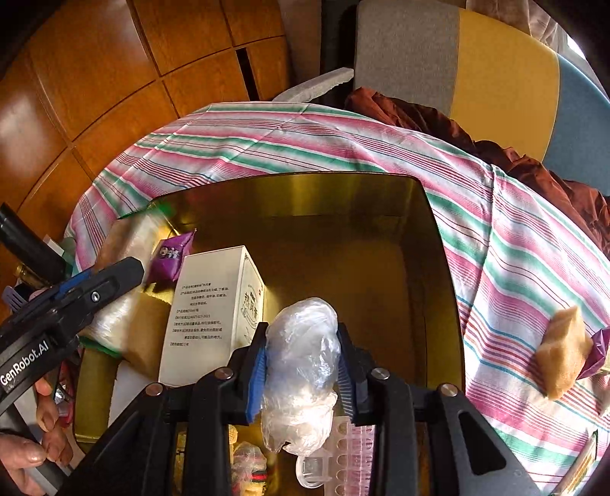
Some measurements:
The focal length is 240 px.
Q1. At what distance from the camera does the carton at pixel (214, 305) appear? I need it in m. A rough figure will do. Use a full sentence.
A1. The depth of the carton at pixel (214, 305) is 0.13 m.

Q2. Which has the lower depth value, the point at (140, 431) or the small packet at pixel (172, 260)? Use a full sentence.
A2. Between the point at (140, 431) and the small packet at pixel (172, 260), the one that comes first in depth is the point at (140, 431).

Q3. Is the separation between the striped cloth at pixel (305, 134) and the camera under 0.18 m? (Y/N)
A3. N.

Q4. I'm trying to figure out how much farther back the point at (440, 90) is than the point at (437, 213). Any idea? I need it in m. A rough figure will do. Use a full sentence.
A4. The additional distance from the camera to the point at (440, 90), beyond the point at (437, 213), is 0.31 m.

Q5. Is the point at (414, 387) nearer to the camera than the gold tin at pixel (438, 267), or the other way round? Use a full sentence.
A5. Comparing the gold tin at pixel (438, 267) with the point at (414, 387), the nearer to the camera is the point at (414, 387).

Q6. Estimate how far from the lens the point at (319, 271) is. I need it in m. A rough figure will do. Use a full sentence.
A6. The point at (319, 271) is at a depth of 0.20 m.

